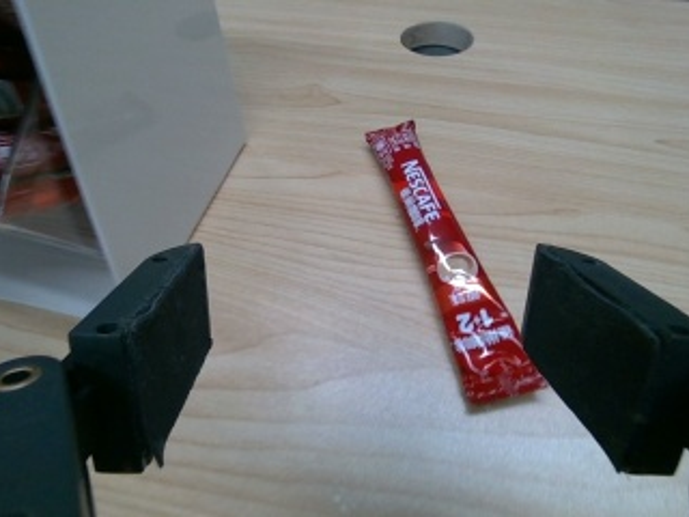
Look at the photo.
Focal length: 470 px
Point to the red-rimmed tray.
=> red-rimmed tray not found
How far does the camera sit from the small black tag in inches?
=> small black tag not visible
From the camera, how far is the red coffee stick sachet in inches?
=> 7.5
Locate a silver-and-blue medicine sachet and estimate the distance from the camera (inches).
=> no silver-and-blue medicine sachet in this image
